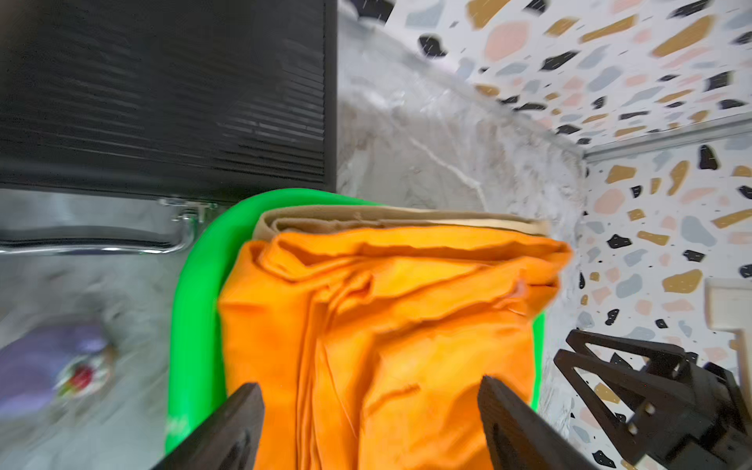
Q1. what's the forward distance to the cloth at column 372, row 322 from the fingertips along the tool axis
A1. 2.3 inches.

Q2. hand lined up w/ the cloth at column 372, row 322 to within 0.6 inches? Write 1 for yes and 0 for no.
A2. 0

